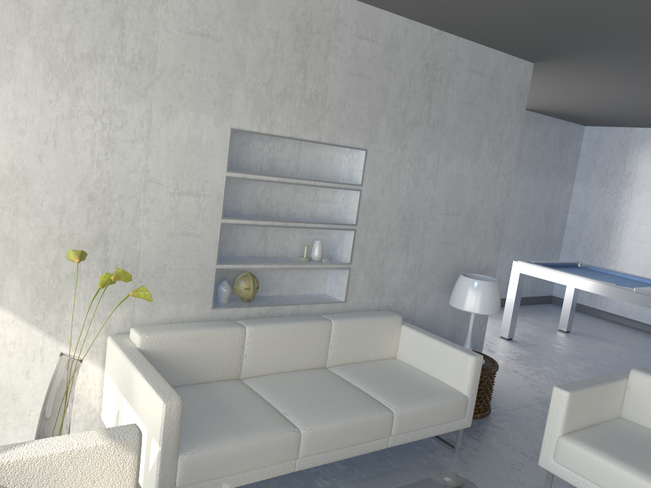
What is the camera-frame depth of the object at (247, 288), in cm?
331.5
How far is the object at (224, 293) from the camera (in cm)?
325.1
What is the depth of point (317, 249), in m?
3.534
